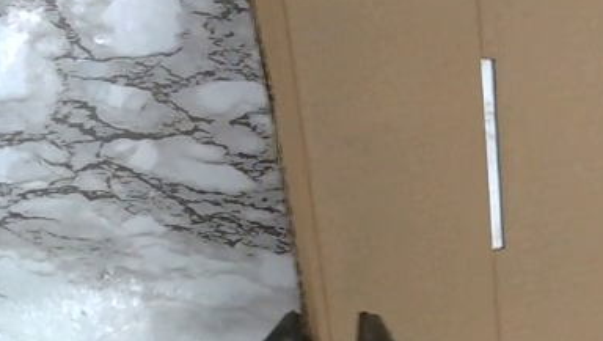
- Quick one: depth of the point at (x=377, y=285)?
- The range from the camera to the point at (x=377, y=285) is 211 mm.
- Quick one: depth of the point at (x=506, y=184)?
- The range from the camera to the point at (x=506, y=184) is 209 mm.
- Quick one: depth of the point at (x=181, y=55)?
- The range from the camera to the point at (x=181, y=55) is 193 mm.
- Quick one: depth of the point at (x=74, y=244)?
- The range from the camera to the point at (x=74, y=244) is 200 mm.
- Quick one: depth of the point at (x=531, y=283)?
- The range from the camera to the point at (x=531, y=283) is 216 mm.
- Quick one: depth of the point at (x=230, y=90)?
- The range from the camera to the point at (x=230, y=90) is 196 mm.
